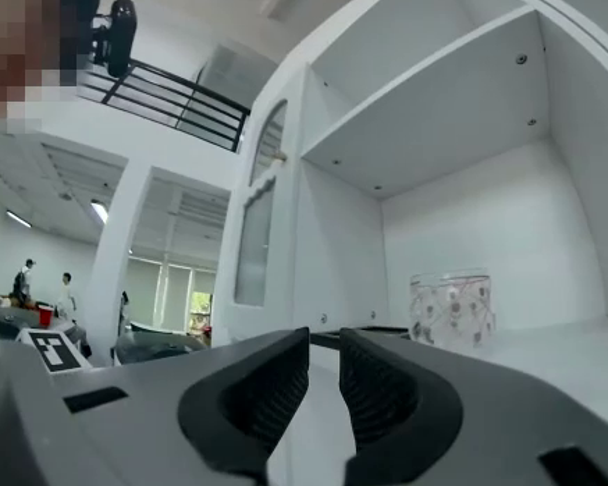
How far do you reckon the surface at [295, 281] is from the surface at [384, 99] (metres)?
About 0.273m.
How far is the surface at [260, 100] away from the surface at [281, 52] (metres)?
About 1.135m.
Depth to the surface at [447, 135], please. Give it in metres.
About 0.256m.
How far is the surface at [308, 245] located from the surface at [447, 135] (metres)?
About 0.279m.
What distance separates the surface at [260, 100] from the camera (metres)?
About 1.996m.
